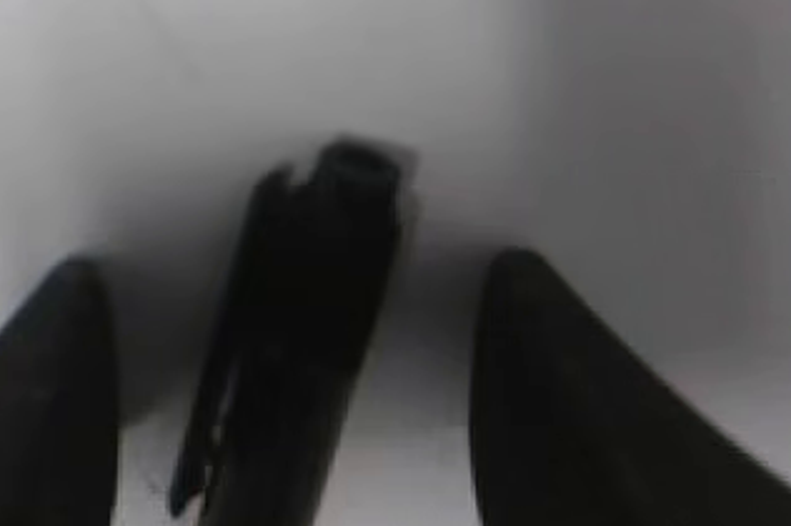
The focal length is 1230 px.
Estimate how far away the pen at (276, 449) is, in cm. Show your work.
Actual size: about 1.4 cm
Edges: (189, 422), (330, 467)
Size in the image = sqrt((330 - 189)^2 + (467 - 422)^2) = 148 px
Depth = focal length * actual size / size in the image = 1230 * 1.4 / 148 = 11.6 cm
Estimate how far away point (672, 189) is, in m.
0.113
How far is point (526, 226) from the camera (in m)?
0.114
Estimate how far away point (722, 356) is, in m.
0.120
